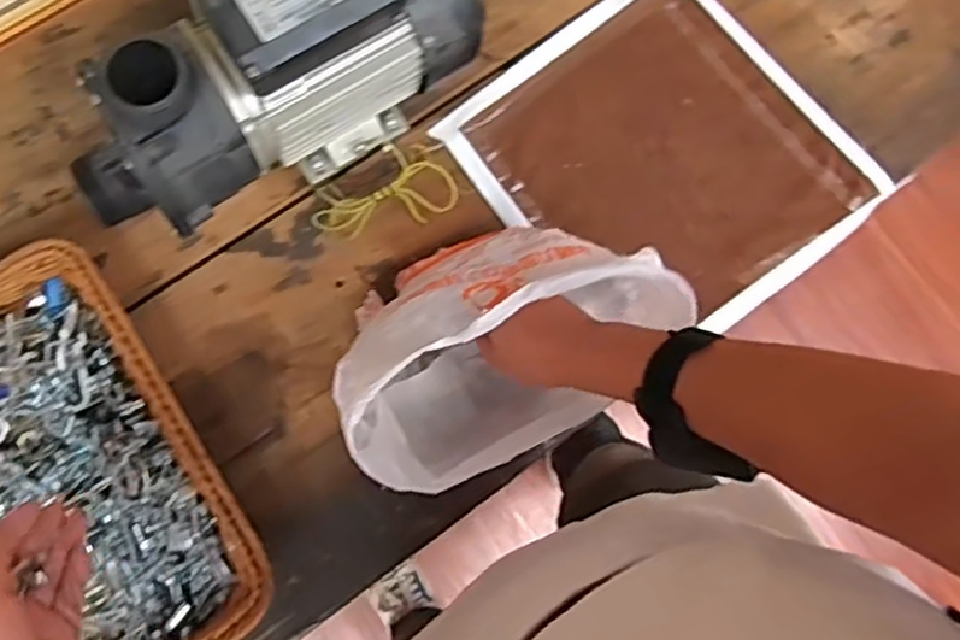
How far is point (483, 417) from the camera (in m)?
0.537
